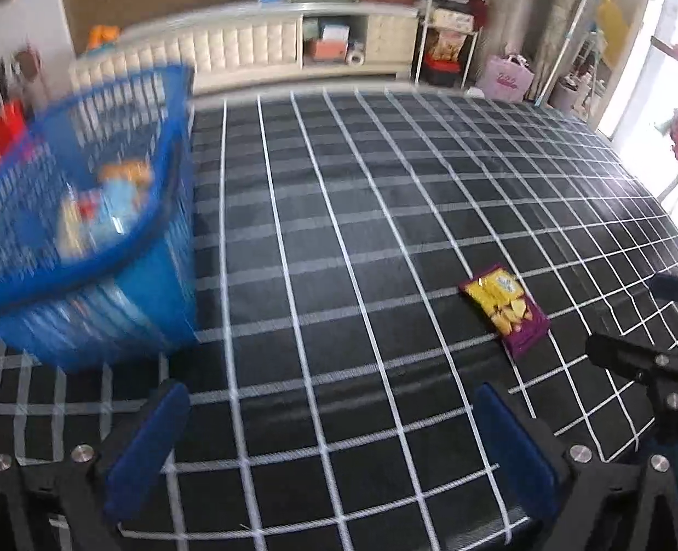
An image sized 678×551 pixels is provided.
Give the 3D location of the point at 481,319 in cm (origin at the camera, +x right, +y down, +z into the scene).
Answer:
(11.2, 3.4, 24.5)

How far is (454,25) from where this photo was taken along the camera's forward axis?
1190mm

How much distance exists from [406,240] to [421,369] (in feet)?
0.383

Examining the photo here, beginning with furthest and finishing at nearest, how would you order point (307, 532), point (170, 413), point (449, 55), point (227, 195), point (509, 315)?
point (449, 55) > point (227, 195) > point (509, 315) > point (307, 532) > point (170, 413)

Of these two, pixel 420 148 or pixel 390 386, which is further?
pixel 420 148

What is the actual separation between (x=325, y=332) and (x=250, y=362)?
0.187ft

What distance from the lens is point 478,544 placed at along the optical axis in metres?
0.146

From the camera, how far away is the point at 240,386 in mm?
205

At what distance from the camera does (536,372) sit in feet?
0.718

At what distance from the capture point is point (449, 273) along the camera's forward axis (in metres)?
0.270

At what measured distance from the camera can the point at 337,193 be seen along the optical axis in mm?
318

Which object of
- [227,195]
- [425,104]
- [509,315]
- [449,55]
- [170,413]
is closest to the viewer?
[170,413]

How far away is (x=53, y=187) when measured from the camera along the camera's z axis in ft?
0.727

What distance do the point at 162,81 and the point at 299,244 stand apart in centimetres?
20.3

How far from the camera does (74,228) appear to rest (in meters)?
0.199

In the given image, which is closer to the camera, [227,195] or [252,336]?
[252,336]

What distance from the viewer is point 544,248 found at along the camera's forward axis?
0.974 ft

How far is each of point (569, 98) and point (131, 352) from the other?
2.327m

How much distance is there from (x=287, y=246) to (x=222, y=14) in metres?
1.362

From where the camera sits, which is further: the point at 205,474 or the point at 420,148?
the point at 420,148

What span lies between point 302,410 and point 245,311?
3.29 inches

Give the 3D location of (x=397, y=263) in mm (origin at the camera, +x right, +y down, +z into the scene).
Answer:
(48, -10, 272)

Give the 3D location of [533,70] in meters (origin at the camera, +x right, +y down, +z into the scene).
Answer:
(1.083, -1.136, 1.373)
